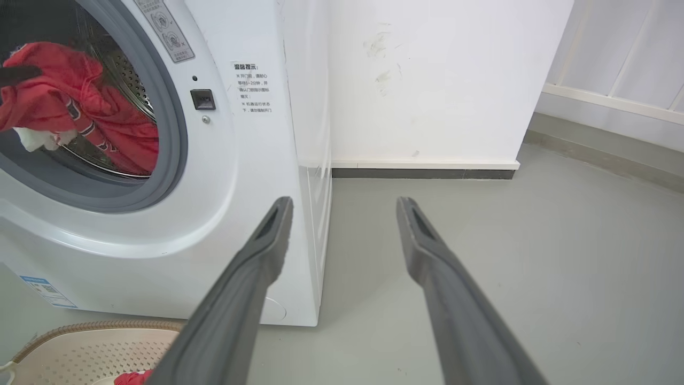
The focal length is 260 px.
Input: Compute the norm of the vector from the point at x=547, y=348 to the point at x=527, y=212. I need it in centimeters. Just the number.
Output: 46.5
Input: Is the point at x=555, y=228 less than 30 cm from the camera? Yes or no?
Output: no
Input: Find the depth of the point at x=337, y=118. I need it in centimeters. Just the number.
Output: 89.9
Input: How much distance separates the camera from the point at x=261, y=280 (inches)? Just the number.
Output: 3.0
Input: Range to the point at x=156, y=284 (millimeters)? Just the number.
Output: 469
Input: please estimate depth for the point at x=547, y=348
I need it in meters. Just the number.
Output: 0.506
